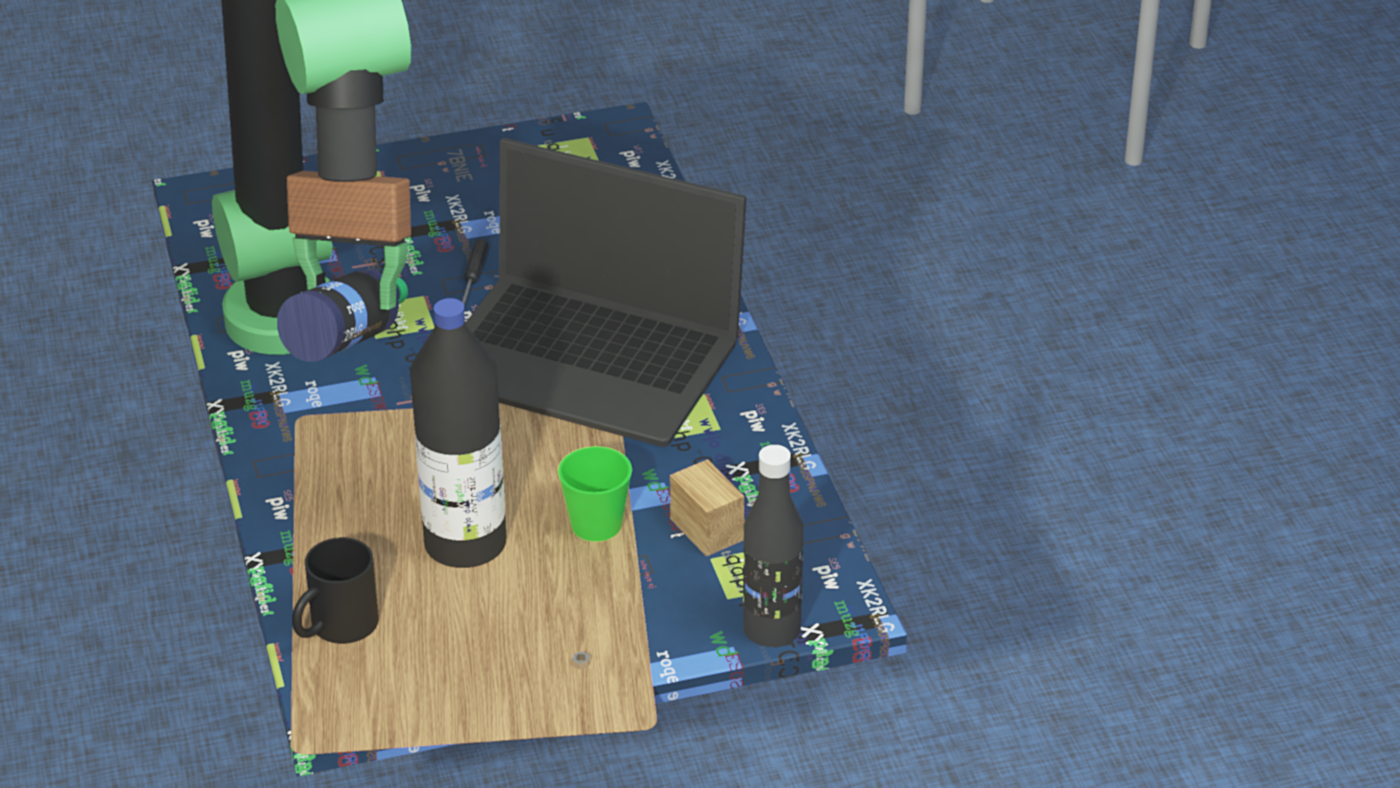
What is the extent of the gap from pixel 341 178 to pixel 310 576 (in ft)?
1.323

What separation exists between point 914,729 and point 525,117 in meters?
1.521

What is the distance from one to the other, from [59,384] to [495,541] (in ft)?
4.803

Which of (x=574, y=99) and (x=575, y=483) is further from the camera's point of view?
(x=574, y=99)

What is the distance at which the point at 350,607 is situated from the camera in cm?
302.4

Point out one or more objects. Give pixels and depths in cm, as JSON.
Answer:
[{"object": "bottle", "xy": [773, 556], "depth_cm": 297.0}, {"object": "block", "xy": [707, 507], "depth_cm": 312.2}]

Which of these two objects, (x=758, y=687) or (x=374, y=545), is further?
(x=758, y=687)

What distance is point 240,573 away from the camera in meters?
4.078

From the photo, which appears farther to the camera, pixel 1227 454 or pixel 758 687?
pixel 1227 454

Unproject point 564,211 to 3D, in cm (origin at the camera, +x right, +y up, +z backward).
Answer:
(-15.6, 20.9, -343.1)

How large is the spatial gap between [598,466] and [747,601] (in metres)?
0.258

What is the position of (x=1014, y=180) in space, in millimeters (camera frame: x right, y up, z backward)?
(505, 343, -4798)

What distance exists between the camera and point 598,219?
134.56 inches

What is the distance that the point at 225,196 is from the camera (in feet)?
10.988

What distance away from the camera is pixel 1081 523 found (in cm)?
415.3

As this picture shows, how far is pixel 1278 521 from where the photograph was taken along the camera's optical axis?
4.155 metres

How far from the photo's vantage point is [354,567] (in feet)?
10.084

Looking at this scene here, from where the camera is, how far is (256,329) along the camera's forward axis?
3.405 m
